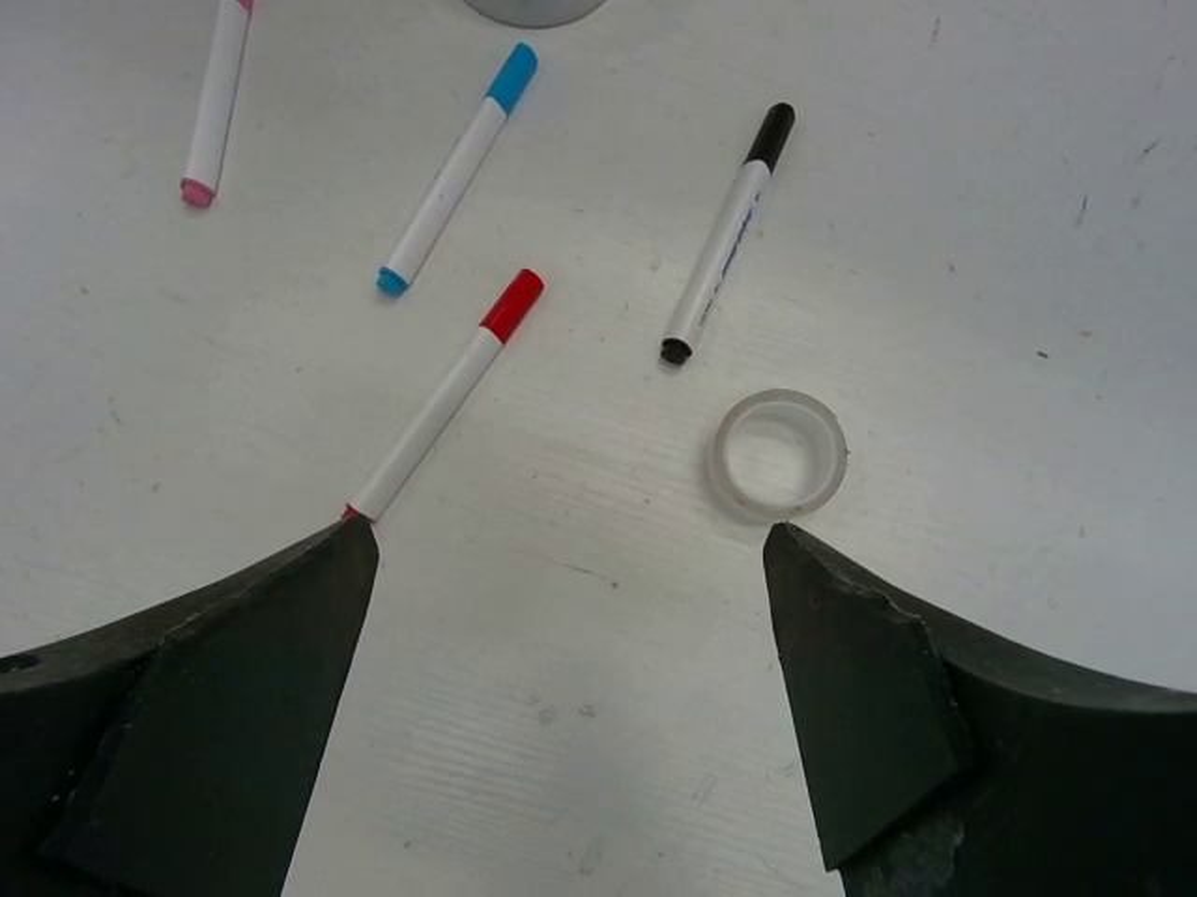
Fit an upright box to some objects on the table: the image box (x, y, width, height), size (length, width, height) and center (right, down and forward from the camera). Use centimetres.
1. clear tape roll: [707, 389, 142, 134], [5.3, 4.8, 1.8], [6.7, 0.4, 28.3] cm

